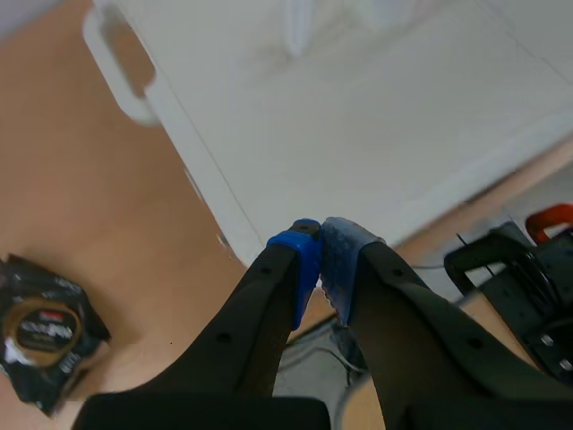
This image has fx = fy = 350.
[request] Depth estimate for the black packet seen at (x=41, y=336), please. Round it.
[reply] 46 cm
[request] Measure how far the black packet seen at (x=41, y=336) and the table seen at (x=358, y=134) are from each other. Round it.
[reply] 48 cm
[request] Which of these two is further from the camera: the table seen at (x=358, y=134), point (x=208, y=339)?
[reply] The table seen at (x=358, y=134)
